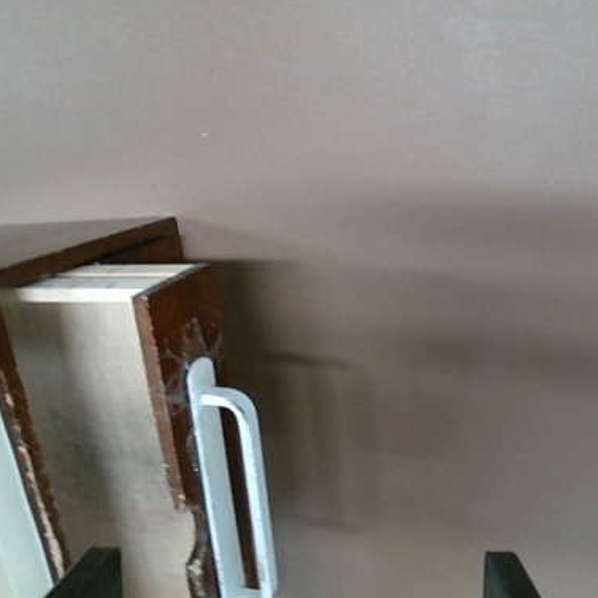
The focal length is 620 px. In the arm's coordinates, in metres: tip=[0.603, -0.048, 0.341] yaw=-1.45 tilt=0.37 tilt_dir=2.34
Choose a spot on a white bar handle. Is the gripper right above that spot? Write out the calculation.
White bar handle: at (235, 498)
Spot straight below the gripper: (455, 239)
Gap right in the picture ≈ -0.124 m
Gap up in the picture ≈ -0.155 m
Picture right, in the arm's axes = (cos(yaw), sin(yaw)) = (cos(-1.45), sin(-1.45)) = (0.121, -0.993)
Picture up, in the arm's axes = (-sin(yaw), cos(yaw)) = (0.993, 0.121)
Move = gap right · picture right + gap up · picture up = -0.124 · (0.121, -0.993) + (-0.155) · (0.993, 0.121) = (-0.169, 0.104) m
Target = tip + move = (0.603, -0.048) + (-0.169, 0.104) = (0.434, 0.056) m
Distance to move = √((-0.169)² + 0.104²) = 0.198 m
Lined up (within 0.02 m)? 0.198 ≥ 0.02, so no
